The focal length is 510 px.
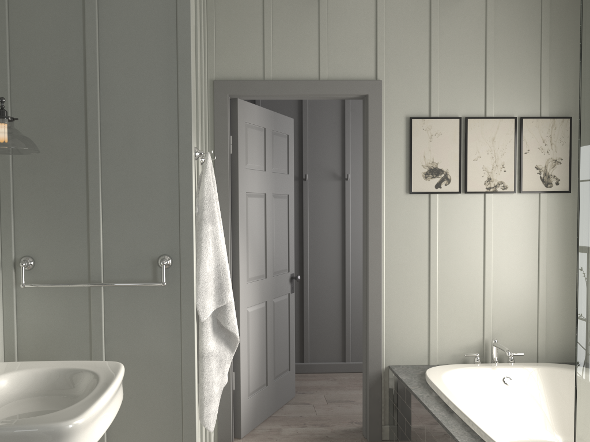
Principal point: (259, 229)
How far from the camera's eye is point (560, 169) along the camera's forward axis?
310 centimetres

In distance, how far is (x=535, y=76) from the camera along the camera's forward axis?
122 inches

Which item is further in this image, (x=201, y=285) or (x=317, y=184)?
(x=317, y=184)

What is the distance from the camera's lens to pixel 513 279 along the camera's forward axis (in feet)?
10.3

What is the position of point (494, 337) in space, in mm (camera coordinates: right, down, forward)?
(1446, 670, 3140)

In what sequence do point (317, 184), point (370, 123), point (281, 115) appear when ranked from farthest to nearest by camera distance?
point (317, 184) > point (281, 115) > point (370, 123)

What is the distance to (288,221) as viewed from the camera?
375 centimetres

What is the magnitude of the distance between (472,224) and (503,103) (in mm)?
755

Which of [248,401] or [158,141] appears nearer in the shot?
[158,141]

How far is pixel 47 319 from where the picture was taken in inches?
80.3

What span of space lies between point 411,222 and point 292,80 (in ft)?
3.66

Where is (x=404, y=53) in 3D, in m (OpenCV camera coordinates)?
(0.87, -1.05, 3.06)

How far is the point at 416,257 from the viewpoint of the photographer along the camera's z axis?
3107 mm

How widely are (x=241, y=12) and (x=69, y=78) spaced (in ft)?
4.55

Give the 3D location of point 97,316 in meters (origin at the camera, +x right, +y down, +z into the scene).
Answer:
(-0.65, 0.35, 2.03)

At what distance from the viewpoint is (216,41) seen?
302cm

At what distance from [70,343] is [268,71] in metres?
1.90

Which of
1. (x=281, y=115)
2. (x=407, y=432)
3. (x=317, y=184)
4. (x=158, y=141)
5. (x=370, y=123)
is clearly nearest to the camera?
(x=158, y=141)

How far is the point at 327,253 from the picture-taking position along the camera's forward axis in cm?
441

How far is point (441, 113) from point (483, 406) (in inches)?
67.4

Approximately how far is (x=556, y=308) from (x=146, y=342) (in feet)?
8.33

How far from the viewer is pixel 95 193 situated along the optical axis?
2013mm

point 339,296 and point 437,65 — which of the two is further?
point 339,296
